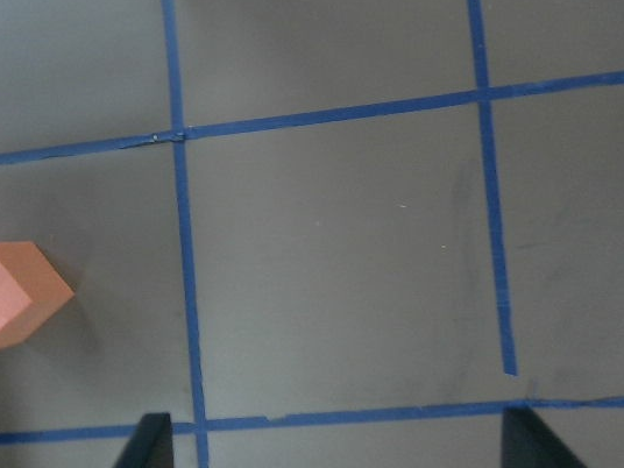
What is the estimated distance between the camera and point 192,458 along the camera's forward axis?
0.434 meters

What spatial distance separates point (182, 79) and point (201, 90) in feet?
0.063

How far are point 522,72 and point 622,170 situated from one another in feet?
0.338

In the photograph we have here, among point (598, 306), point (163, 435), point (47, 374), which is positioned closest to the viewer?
point (163, 435)

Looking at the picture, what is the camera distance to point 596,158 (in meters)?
0.408

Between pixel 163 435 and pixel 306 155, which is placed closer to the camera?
pixel 163 435

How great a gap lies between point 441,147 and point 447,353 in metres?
0.158

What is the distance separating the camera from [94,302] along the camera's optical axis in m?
0.442

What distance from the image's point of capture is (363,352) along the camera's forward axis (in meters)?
0.423

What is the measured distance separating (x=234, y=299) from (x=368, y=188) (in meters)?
0.138

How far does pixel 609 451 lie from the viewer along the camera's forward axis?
1.334 feet

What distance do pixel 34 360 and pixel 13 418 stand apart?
0.053 metres

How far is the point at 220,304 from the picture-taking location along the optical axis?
17.03 inches

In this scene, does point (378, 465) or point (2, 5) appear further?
point (2, 5)

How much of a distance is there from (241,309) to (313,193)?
4.27 inches

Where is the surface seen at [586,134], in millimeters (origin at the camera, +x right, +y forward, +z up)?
(204, 409, 74)

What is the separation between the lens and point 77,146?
1.457ft

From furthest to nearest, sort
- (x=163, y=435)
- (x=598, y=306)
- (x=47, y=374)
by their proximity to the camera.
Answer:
(x=47, y=374), (x=598, y=306), (x=163, y=435)

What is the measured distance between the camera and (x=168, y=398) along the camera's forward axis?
436 millimetres

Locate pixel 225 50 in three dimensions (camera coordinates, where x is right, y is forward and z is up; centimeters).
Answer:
(-7.0, 43.4, 14.9)

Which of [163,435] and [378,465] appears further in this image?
[378,465]

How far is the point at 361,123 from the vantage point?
424 mm

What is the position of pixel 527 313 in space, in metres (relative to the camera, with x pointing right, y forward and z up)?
(0.162, 0.412, -0.060)
